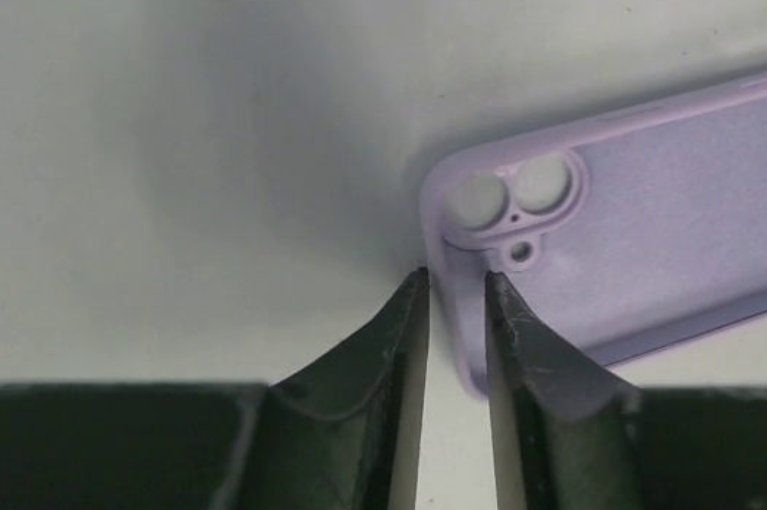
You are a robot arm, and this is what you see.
- Is the lavender phone case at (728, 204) within a radius of 8 inches around the gripper fingertips?
(A) No
(B) Yes
- (B) Yes
